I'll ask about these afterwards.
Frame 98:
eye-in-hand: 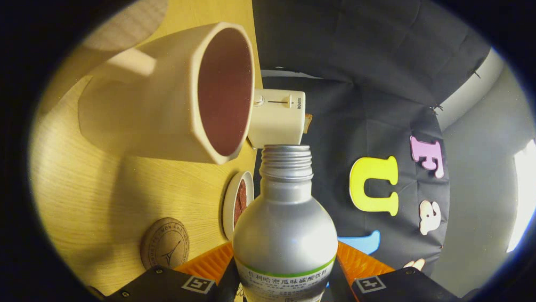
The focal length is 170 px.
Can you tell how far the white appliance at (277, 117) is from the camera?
15.9 inches.

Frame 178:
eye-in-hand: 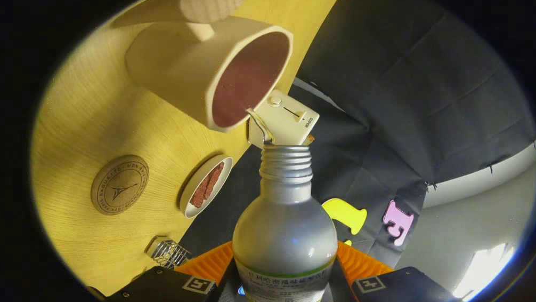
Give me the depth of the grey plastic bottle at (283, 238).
2.9 inches.

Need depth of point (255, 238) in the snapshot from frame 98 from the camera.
3.1 inches.

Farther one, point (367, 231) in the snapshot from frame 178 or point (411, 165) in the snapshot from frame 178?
Point (411, 165) in the snapshot from frame 178.

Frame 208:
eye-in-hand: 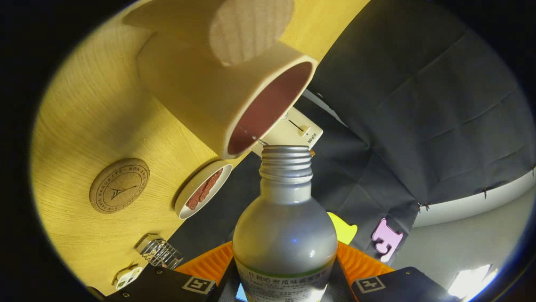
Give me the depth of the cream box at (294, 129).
17.0 inches.

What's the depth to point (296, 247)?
2.9 inches.

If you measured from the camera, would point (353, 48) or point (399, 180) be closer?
Point (353, 48).

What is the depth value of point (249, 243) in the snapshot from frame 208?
3.1 inches.

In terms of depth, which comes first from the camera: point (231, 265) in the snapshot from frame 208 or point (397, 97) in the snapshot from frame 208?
Point (231, 265) in the snapshot from frame 208.

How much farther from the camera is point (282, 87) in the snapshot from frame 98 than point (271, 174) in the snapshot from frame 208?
31.7 inches.

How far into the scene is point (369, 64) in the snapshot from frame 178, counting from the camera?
25.9 inches.

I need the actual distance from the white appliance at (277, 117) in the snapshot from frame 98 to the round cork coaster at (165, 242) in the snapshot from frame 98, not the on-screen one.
14.2 inches.

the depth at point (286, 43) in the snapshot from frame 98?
28.7 inches.

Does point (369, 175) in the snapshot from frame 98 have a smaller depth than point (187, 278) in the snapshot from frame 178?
No.

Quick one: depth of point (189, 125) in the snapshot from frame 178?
7.4 inches.

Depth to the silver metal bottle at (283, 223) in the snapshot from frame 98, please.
3.1 inches.

